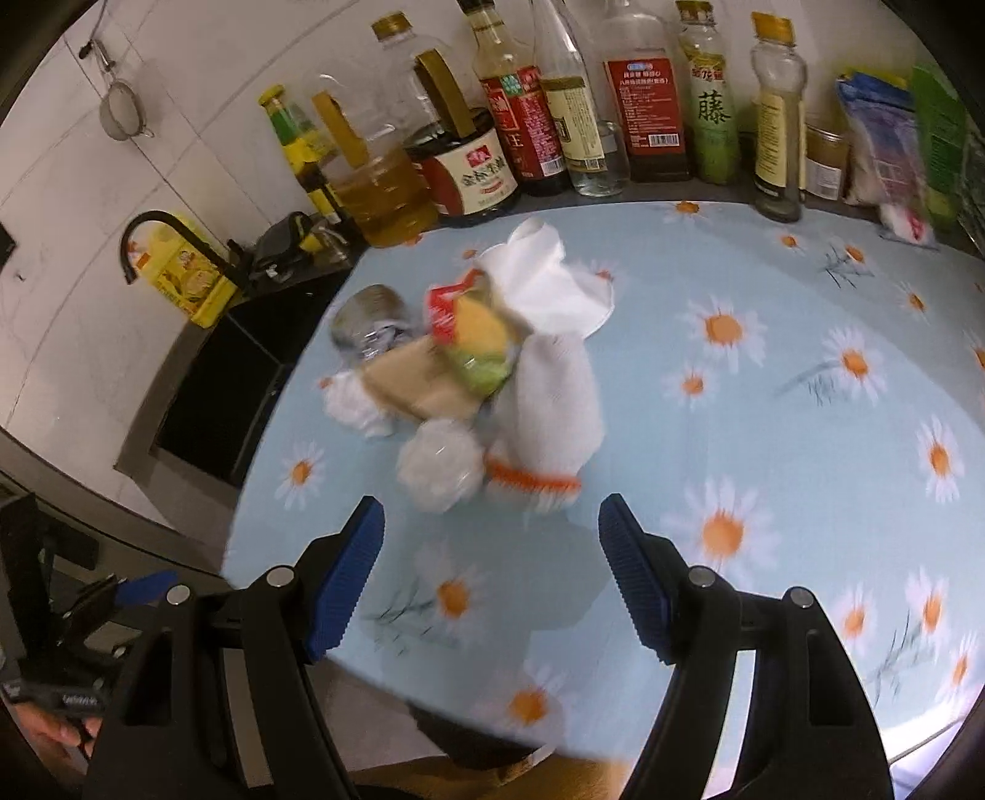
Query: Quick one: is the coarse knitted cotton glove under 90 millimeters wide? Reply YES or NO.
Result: YES.
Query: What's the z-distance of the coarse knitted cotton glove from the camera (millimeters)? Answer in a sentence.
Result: The camera is 174 millimeters from the coarse knitted cotton glove.
